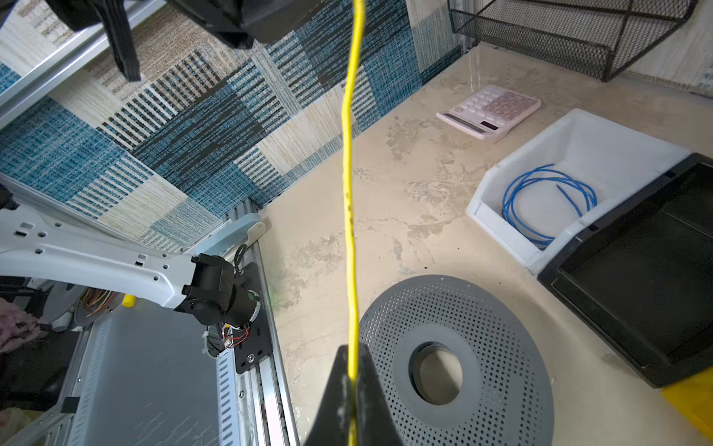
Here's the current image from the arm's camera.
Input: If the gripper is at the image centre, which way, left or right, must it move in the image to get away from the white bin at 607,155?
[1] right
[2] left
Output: [2] left
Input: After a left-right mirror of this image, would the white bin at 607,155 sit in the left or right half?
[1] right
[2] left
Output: [2] left
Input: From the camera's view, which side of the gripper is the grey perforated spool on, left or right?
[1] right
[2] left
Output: [1] right
